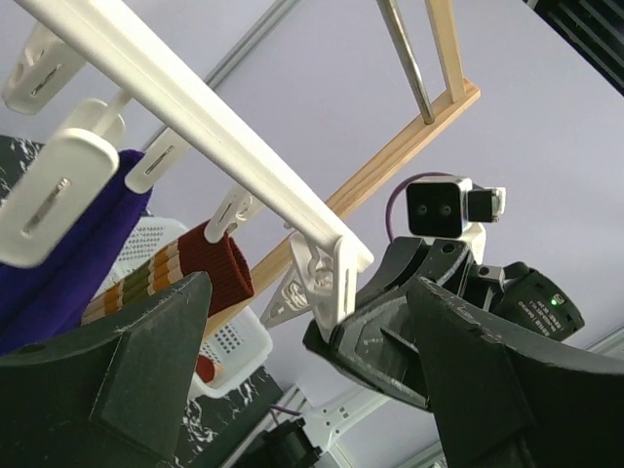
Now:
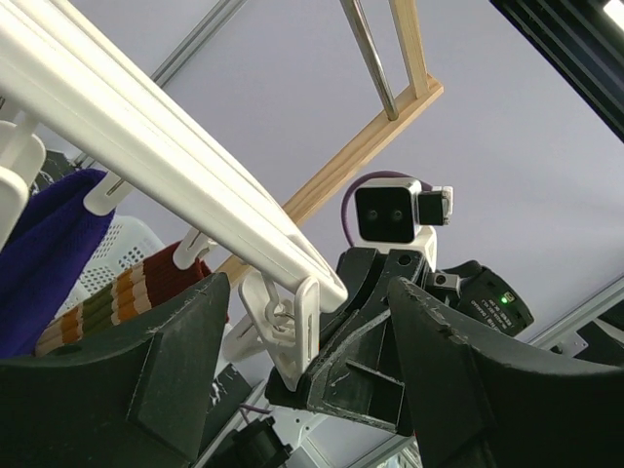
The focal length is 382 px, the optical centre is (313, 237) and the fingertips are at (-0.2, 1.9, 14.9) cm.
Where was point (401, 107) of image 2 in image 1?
[437, 111]
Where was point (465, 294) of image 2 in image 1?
[511, 294]
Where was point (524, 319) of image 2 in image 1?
[574, 322]
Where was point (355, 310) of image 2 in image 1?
[394, 286]
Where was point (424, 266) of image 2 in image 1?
[467, 257]
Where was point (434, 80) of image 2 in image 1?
[471, 84]
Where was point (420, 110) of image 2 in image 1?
[456, 114]
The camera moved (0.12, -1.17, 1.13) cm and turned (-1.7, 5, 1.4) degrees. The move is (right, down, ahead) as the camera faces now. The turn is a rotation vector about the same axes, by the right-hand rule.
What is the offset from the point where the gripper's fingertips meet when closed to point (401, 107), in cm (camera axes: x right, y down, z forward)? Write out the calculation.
Same point in image 1: (437, 111)
Lens distortion: small
With the camera's turn undone = (437, 111) rotated by (1.7, -5, -1.4) degrees = (399, 99)
Parallax in y = 99 - 107 = -8 px, too small to triangulate
Depth ≈ 33.8 cm
Right of the camera = (x - centre x) · depth / focal length = (401 - 313) · 33.8 / 382 = 7.8 cm
Down from the camera = (y - centre y) · depth / focal length = (107 - 237) · 33.8 / 382 = -11.5 cm
Offset = (right, down, depth) - fingertips = (7.8, -11.5, 33.8) - (-0.2, 1.9, 14.9) = (8.0, -13.4, 18.9) cm
Between the fingers? no
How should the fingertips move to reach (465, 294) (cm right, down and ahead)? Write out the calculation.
Same point in image 1: (511, 294)
Lens distortion: small
With the camera's turn undone = (511, 294) rotated by (1.7, -5, -1.4) degrees = (471, 276)
Parallax in y = 276 - 294 = -18 px
Pixels from centre = 276 - 237 = 39 px
Depth = (focal length · move down - pixels from centre · move ahead) / parallax = (382 · (-1.17) - 39 · 1.13) / (-18) = (-446.94 - 44.07) / (-18) = -491.01 / (-18) = 27.3 cm
Right of the camera = (x - centre x) · depth / focal length = (465 - 313) · 27.3 / 382 = 10.9 cm
Down from the camera = (y - centre y) · depth / focal length = (294 - 237) · 27.3 / 382 = 4.1 cm
Offset = (right, down, depth) - fingertips = (10.9, 4.1, 27.3) - (-0.2, 1.9, 14.9) = (11.1, 2.2, 12.4) cm
Between the fingers? no
